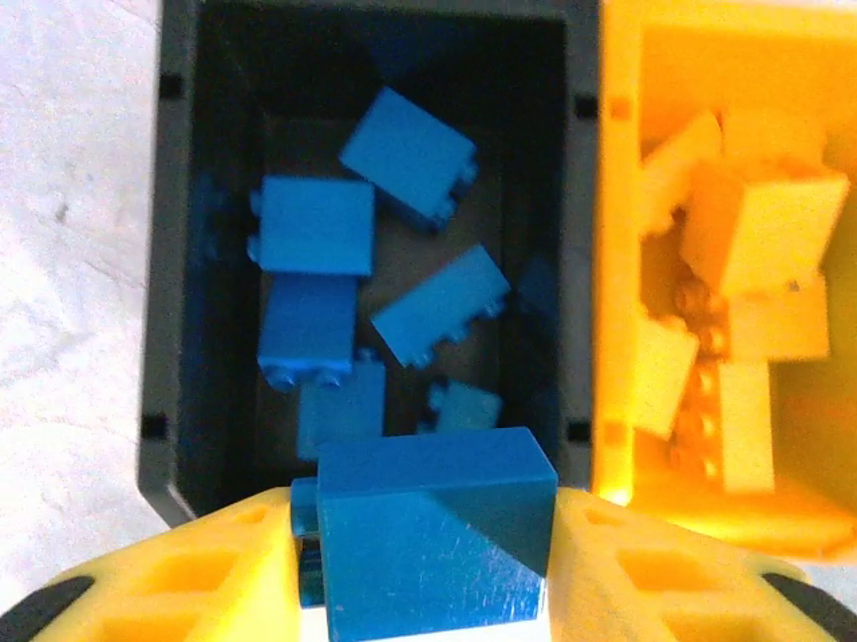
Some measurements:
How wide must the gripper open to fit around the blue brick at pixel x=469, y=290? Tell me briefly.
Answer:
Maybe 2.4 centimetres.
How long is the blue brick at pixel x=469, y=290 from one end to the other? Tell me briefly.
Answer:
around 4.7 centimetres
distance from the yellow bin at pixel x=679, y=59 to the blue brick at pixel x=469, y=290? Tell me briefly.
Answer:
roughly 9.7 centimetres
